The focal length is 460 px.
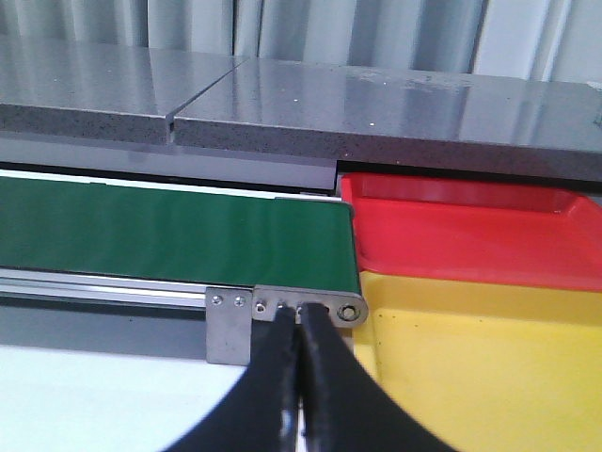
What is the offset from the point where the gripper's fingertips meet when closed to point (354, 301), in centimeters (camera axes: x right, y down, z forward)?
(3.6, 2.8, 20.4)

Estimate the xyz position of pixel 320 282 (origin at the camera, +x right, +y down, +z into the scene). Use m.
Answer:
(0.016, 0.049, 0.332)

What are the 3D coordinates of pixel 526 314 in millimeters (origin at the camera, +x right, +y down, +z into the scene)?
(201, 87, 412)

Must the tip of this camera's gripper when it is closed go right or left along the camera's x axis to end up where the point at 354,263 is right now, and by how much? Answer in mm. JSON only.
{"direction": "right", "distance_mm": 41}

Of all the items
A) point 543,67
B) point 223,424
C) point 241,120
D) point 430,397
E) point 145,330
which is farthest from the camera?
point 543,67

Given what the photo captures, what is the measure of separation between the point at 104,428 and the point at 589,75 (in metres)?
1.263

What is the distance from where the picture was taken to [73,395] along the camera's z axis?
0.315 m

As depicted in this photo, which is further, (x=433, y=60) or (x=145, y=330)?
(x=433, y=60)

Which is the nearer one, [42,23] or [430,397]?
[430,397]

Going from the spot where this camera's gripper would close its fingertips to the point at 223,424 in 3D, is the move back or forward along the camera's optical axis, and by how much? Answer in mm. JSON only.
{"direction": "back", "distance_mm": 50}

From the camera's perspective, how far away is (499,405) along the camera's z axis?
0.327 m

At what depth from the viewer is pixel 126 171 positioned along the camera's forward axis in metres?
0.659

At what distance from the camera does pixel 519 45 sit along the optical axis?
3.626 feet

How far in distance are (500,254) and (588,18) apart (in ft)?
2.847

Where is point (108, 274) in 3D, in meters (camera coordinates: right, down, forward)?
(-0.132, 0.041, 0.325)

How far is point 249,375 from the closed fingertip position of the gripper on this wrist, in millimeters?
37

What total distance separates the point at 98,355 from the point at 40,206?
0.148 m

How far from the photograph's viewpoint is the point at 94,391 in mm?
319

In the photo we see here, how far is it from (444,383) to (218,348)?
168 mm

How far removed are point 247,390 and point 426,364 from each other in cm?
31.2

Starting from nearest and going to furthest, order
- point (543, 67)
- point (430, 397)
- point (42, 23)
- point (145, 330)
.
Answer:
point (430, 397) < point (145, 330) < point (543, 67) < point (42, 23)

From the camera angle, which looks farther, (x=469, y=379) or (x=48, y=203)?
(x=48, y=203)

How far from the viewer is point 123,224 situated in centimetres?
39.0

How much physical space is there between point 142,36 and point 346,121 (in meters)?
0.792

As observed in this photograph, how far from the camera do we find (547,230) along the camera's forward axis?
582mm

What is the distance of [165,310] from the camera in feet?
1.303

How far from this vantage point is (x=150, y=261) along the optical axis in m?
0.342
